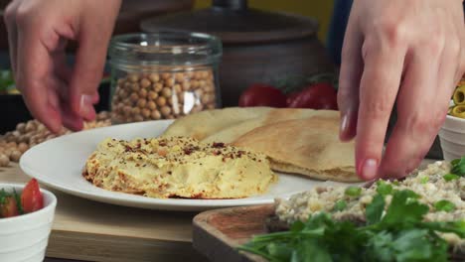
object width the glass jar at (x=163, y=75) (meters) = 0.1
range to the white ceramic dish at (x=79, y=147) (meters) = 1.2
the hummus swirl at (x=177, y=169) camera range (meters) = 1.1
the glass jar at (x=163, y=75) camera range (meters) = 1.4
